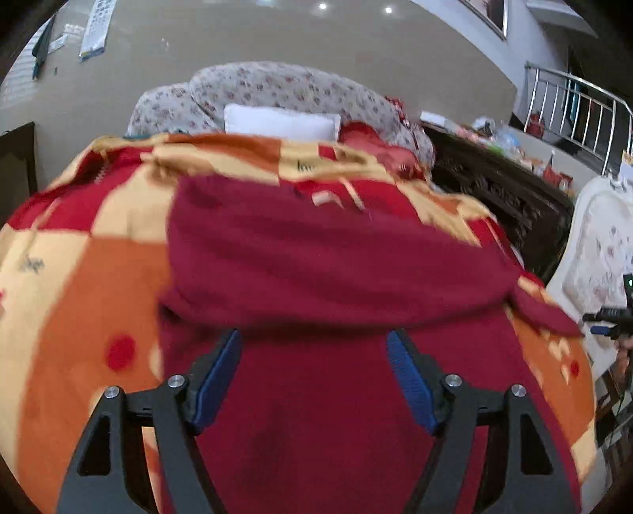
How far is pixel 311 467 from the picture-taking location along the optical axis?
0.338 ft

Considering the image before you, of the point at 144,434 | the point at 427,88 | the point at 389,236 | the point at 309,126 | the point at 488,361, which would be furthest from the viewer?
the point at 427,88

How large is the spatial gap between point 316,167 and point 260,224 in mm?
292

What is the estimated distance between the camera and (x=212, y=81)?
62.5 centimetres

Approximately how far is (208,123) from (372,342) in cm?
84.3

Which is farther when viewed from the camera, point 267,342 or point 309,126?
point 309,126

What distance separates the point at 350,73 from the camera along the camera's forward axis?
945 millimetres

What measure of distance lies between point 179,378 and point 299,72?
100.4 centimetres

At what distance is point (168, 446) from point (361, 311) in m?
0.17

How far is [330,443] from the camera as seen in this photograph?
11.7cm

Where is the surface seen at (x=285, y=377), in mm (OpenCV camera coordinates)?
(-20, 73, 147)

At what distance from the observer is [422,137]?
3.179ft

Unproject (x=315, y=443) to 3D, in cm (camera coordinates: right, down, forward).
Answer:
(0.0, 10.4, 11.6)

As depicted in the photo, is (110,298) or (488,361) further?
(488,361)

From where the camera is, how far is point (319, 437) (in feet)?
0.39

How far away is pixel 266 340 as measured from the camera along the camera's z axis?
0.544 feet

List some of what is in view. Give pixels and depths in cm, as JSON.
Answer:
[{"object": "dark maroon garment", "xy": [325, 269], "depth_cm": 21.8}, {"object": "white pillow", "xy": [281, 123], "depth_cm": 69.5}]

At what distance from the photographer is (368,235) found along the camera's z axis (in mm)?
260
